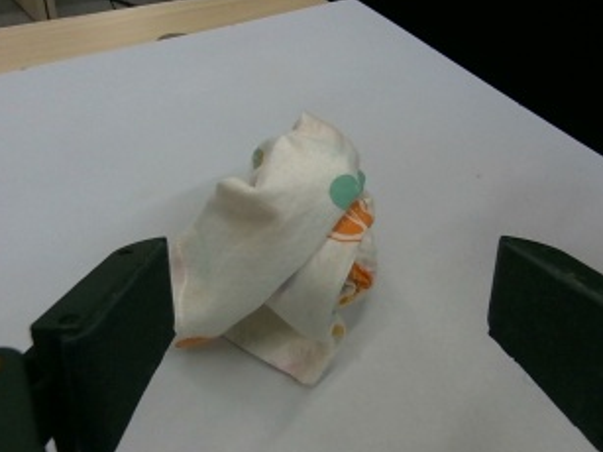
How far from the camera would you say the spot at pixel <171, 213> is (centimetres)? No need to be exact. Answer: 27
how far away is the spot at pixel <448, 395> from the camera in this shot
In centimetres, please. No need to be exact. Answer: 23
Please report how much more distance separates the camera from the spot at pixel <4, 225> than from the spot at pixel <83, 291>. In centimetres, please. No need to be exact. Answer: 17
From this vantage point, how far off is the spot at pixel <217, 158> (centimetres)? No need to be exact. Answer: 32
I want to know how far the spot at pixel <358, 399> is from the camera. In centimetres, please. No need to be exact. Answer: 22
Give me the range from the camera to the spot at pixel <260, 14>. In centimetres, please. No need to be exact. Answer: 52
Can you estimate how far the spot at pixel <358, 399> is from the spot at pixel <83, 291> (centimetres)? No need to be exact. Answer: 18
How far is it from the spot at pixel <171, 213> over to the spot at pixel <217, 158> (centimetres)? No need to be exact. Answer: 6
